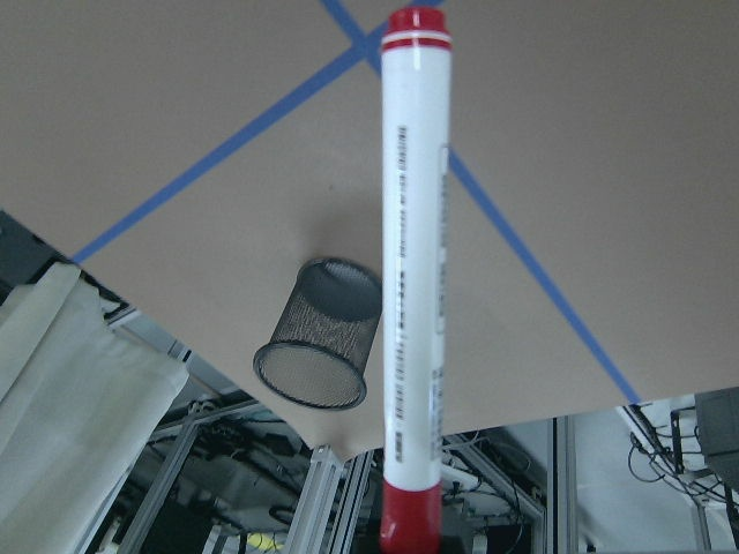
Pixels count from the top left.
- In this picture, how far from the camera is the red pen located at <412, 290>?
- 4.6 inches
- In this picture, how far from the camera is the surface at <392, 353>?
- 4.8 inches
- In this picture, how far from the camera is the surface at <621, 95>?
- 12.2 inches
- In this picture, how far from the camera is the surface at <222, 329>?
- 23.8 inches
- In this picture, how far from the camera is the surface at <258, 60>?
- 13.9 inches
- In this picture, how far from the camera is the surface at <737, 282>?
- 15.3 inches
